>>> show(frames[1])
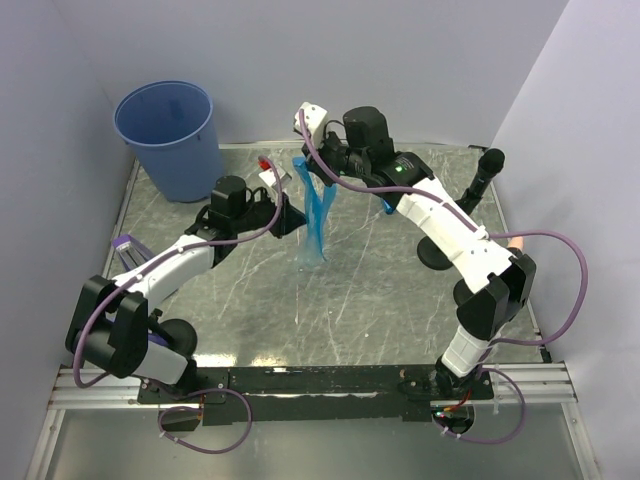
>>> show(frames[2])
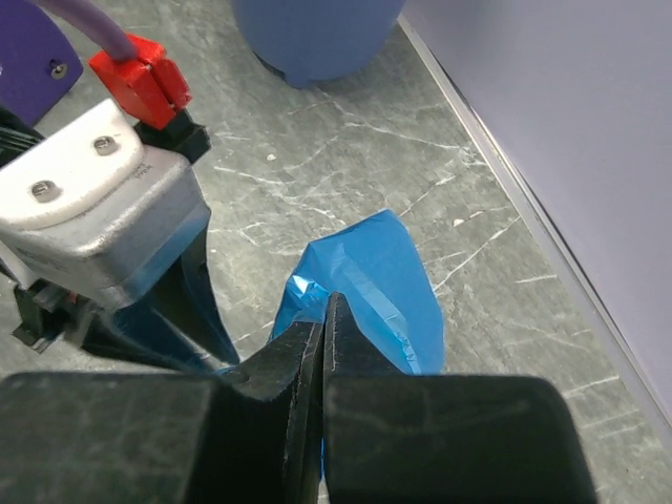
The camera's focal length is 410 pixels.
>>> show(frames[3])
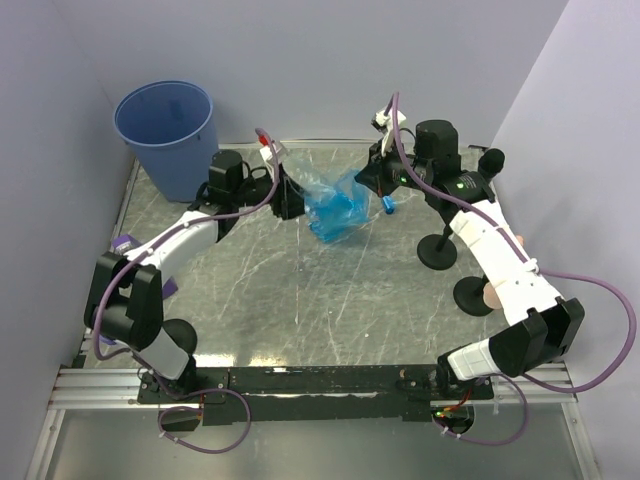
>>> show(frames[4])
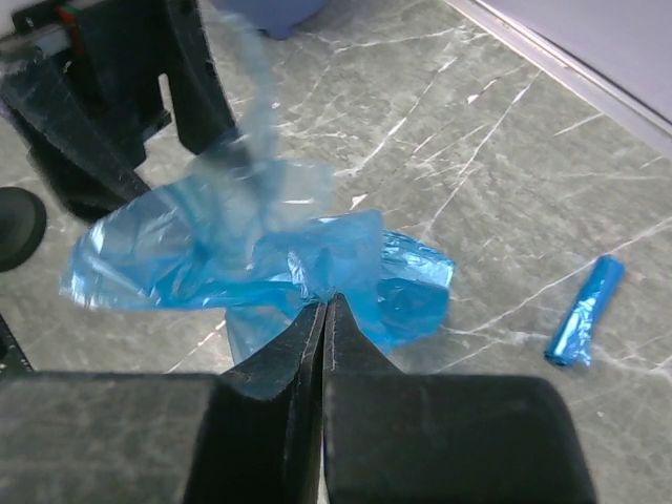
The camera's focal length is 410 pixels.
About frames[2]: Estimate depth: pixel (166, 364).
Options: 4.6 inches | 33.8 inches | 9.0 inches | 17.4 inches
9.0 inches
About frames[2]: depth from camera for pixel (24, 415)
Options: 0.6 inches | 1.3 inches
1.3 inches
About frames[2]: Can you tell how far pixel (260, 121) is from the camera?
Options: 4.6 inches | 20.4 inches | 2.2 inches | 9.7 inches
20.4 inches
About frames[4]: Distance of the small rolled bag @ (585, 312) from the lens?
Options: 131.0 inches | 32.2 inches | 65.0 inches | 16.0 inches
16.0 inches
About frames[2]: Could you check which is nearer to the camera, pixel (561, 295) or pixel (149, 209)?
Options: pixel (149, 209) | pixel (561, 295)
pixel (149, 209)
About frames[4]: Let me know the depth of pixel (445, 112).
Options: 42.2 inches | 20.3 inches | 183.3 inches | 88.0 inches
20.3 inches
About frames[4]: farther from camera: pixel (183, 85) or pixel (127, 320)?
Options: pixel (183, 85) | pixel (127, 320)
pixel (127, 320)
